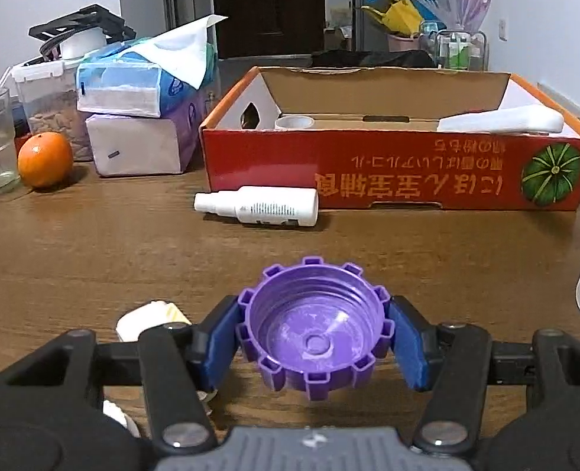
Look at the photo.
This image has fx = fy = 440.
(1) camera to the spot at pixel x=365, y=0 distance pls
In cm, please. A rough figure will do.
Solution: 259 cm
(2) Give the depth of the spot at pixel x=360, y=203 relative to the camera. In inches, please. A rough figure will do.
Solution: 14 in
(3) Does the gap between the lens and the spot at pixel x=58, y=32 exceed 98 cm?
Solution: no
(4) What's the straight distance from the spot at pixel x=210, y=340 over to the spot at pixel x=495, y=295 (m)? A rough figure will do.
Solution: 0.21 m
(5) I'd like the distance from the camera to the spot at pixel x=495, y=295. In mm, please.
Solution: 259 mm
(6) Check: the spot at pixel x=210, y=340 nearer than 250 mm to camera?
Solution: yes
